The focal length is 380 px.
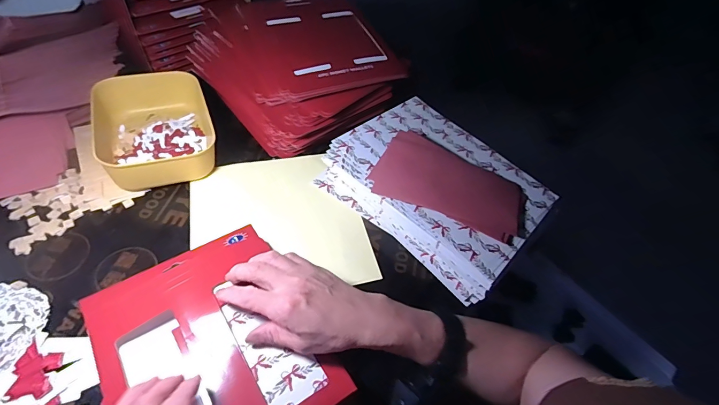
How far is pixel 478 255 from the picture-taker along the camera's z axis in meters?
0.43

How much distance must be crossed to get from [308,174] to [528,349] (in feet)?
1.14

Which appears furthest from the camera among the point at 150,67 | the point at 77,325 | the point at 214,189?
the point at 150,67

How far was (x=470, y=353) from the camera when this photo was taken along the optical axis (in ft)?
1.23

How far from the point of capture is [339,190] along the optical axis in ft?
1.72

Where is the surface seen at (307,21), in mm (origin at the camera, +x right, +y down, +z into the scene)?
(-87, -305, 634)

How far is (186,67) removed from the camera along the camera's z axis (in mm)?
640

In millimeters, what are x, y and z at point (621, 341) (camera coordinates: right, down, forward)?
(579, 307, 831)

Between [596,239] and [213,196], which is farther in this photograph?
[596,239]

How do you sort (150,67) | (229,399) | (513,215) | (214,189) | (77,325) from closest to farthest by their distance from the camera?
(229,399)
(77,325)
(513,215)
(214,189)
(150,67)

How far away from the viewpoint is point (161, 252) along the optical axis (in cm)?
44.3

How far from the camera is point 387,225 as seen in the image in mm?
493

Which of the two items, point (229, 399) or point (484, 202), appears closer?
point (229, 399)

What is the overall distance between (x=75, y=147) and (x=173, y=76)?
0.17 m

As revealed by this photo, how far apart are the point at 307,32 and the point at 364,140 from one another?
229 mm

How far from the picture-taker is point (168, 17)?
61.2 cm

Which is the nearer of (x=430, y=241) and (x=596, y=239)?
(x=430, y=241)

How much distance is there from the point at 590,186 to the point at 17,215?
816mm

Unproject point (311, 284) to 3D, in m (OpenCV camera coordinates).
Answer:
(-0.046, 0.078, 0.358)

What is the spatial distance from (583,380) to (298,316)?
0.25 metres

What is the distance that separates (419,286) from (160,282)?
29.4 cm

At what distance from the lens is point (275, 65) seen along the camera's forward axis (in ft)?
1.85

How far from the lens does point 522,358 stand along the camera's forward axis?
38.3 cm
